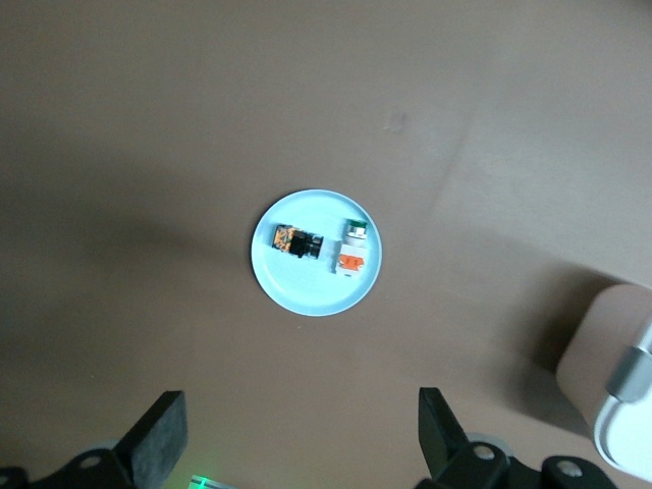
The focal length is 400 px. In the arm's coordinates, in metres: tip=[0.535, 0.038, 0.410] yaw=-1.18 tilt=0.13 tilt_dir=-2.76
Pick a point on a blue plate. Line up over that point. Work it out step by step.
Blue plate: at (304, 284)
Spot straight below the gripper: (322, 230)
Offset right in the picture ≈ -0.028 m
Offset up in the picture ≈ -0.081 m
Picture right, in the arm's axes = (cos(yaw), sin(yaw)) = (cos(-1.18), sin(-1.18)) = (0.381, -0.925)
Picture up, in the arm's axes = (-sin(yaw), cos(yaw)) = (0.925, 0.381)
Move = offset right × picture right + offset up × picture up = -0.028 × (0.381, -0.925) + (-0.081) × (0.925, 0.381) = (-0.086, -0.005) m
Goal = tip + move = (0.535, 0.038) + (-0.086, -0.005) = (0.449, 0.033) m
Length of the move = √((-0.086)² + (-0.005)²) = 0.086 m
Lined up before moving (within 0.02 m)? 0.086 ≥ 0.02, so no
